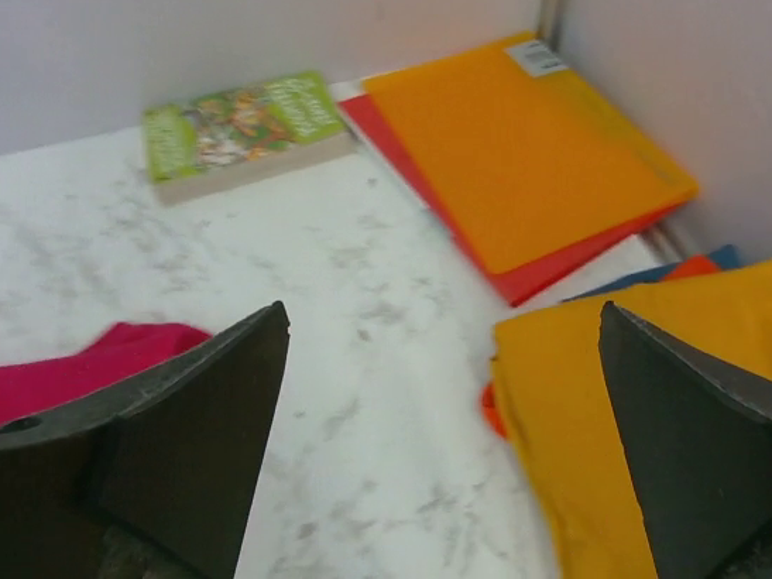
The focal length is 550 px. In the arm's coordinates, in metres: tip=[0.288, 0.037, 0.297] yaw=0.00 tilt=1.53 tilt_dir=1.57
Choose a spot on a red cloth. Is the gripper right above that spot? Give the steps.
Red cloth: at (129, 349)
Going straight down, the gripper lands at: (446, 528)
Gap right in the picture ≈ -0.246 m
Gap up in the picture ≈ 0.120 m
Picture right, in the arm's axes = (cos(yaw), sin(yaw)) = (cos(0.00), sin(0.00)) = (1.000, 0.000)
Picture up, in the arm's axes = (-sin(yaw), cos(yaw)) = (0.000, 1.000)
Move = gap right × picture right + gap up × picture up = -0.246 × (1.000, 0.000) + 0.120 × (0.000, 1.000) = (-0.246, 0.120) m
New position = tip + move = (0.288, 0.037) + (-0.246, 0.120) = (0.042, 0.157) m
Length of the move = √((-0.246)² + 0.120²) = 0.274 m
Lined up (within 0.02 m)? 0.274 ≥ 0.02, so no
